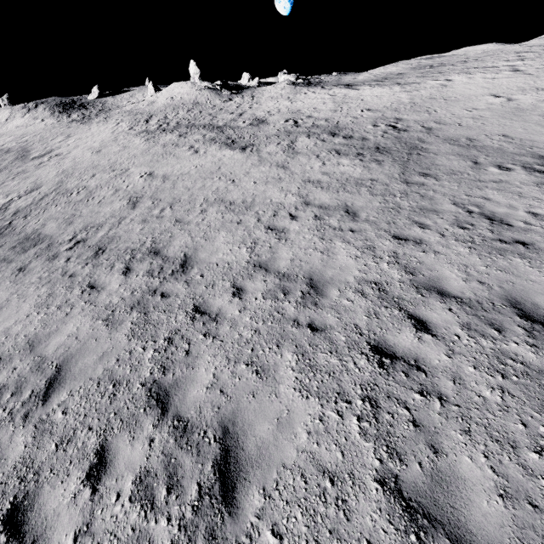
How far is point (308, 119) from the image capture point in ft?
69.6

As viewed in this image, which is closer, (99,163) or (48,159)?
(99,163)

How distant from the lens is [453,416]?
3811mm

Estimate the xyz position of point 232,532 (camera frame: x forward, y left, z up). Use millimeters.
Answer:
(3160, 459, -3027)

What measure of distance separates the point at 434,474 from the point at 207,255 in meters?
7.32

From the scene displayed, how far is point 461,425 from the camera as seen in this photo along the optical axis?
12.2 feet

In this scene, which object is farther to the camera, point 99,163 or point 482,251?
point 99,163

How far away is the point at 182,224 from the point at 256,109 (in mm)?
23991

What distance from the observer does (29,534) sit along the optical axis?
11.3 ft

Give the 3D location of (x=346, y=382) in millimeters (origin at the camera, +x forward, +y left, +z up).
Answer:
(4457, -1219, -1818)

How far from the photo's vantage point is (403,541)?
2887 mm

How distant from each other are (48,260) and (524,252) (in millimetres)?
14861

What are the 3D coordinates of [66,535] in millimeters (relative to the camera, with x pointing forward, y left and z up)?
(3385, 2554, -3274)

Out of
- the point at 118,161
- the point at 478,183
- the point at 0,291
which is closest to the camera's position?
the point at 0,291

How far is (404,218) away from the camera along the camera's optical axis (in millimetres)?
8664

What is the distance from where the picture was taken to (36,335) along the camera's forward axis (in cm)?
671

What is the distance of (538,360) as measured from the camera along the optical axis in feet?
14.0

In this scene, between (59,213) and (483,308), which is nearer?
(483,308)

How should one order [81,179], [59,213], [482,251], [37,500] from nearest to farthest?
1. [37,500]
2. [482,251]
3. [59,213]
4. [81,179]

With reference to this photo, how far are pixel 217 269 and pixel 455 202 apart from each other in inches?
316

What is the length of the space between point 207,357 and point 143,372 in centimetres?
126

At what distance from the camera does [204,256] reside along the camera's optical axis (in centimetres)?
863

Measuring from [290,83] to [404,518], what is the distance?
47865 mm
